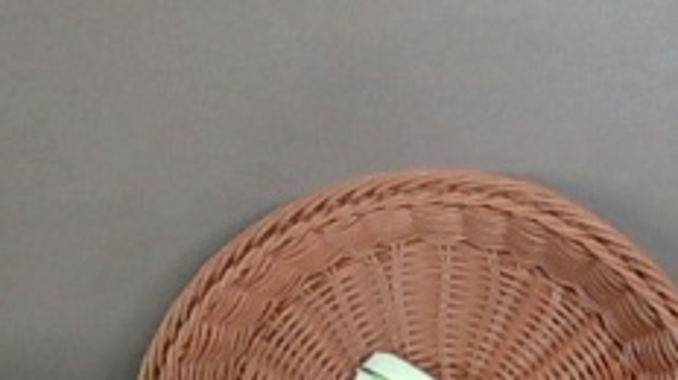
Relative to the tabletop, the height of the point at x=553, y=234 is 4.3 cm.
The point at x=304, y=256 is 2.9 cm above the tabletop.
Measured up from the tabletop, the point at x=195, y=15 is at 0.0 cm.
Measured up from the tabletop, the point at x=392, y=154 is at 0.0 cm.
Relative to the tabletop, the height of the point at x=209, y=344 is 3.6 cm.
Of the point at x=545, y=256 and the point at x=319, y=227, the point at x=545, y=256 is lower.
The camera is 57.4 cm above the tabletop.
